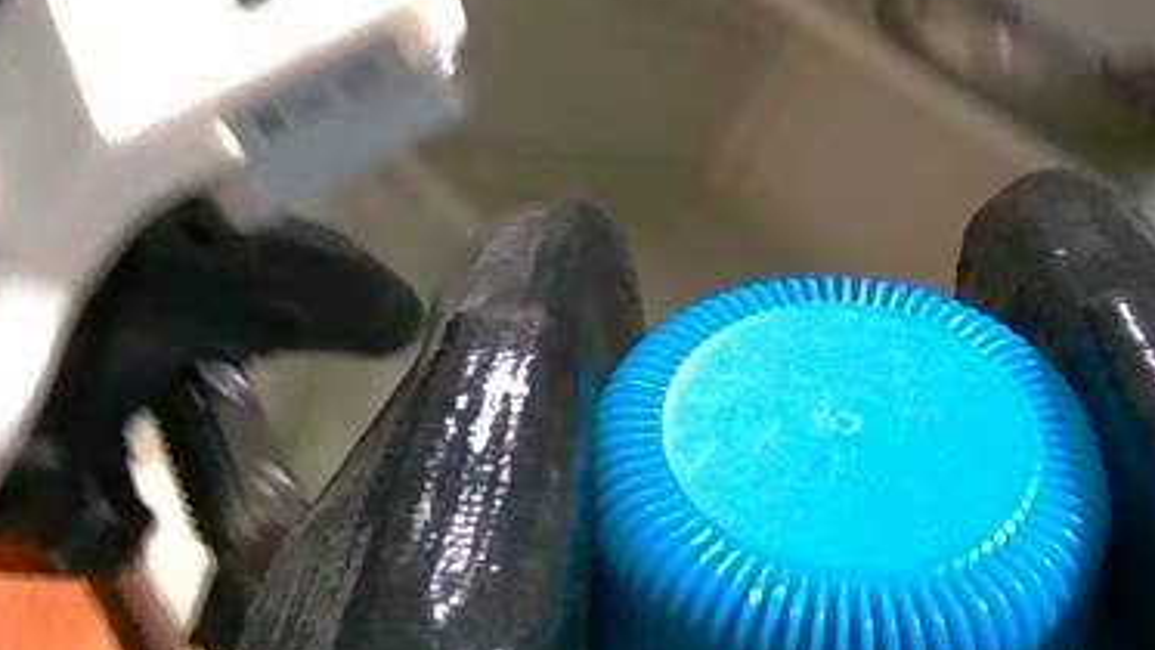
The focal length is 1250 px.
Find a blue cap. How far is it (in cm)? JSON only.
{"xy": [856, 490], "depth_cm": 6.8}
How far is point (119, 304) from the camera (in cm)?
18.5
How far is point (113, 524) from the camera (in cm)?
19.8
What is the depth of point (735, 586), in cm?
6.4
